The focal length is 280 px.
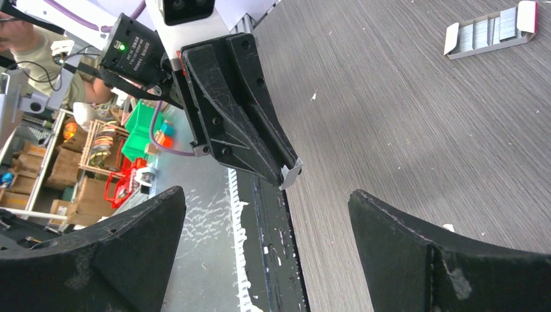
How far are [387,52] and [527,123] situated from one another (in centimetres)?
19.1

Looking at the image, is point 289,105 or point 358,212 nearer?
point 358,212

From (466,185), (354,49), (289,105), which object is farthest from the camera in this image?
(289,105)

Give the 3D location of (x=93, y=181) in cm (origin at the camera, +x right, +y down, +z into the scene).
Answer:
(-194.1, 23.4, 302.4)

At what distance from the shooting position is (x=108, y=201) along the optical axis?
3.017 m

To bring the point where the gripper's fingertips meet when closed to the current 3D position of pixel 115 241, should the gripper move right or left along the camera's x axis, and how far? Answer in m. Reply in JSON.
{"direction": "left", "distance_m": 0.043}

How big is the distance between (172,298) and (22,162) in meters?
3.535

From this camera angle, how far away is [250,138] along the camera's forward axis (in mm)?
210

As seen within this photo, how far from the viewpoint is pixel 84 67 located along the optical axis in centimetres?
75.3

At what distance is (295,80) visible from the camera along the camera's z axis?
0.517 m

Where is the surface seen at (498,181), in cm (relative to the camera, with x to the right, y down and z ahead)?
(21.0, 2.0, 25.7)

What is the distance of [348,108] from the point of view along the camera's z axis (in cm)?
40.9

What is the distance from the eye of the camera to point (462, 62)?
0.312 m

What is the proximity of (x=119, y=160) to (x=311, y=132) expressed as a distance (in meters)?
3.293

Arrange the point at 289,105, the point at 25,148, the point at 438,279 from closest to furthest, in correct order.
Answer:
the point at 438,279
the point at 289,105
the point at 25,148

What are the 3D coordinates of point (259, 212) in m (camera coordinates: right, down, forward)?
(-0.021, 0.090, 0.475)

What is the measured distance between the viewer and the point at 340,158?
0.394 m

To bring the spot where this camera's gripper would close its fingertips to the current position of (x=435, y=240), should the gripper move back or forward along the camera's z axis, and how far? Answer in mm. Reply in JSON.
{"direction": "back", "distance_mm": 71}

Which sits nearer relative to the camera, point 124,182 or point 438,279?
point 438,279

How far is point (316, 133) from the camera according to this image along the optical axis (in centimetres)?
43.9

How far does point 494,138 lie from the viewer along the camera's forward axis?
26.9cm

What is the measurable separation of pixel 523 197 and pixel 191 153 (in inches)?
24.53

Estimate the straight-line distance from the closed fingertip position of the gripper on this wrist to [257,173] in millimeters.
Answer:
78

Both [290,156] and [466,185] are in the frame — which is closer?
[290,156]

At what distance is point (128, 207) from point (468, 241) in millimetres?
958

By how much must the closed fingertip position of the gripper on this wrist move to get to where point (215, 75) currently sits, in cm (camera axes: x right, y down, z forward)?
(-4.0, -8.3, 6.5)

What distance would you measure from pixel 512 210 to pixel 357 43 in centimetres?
30.5
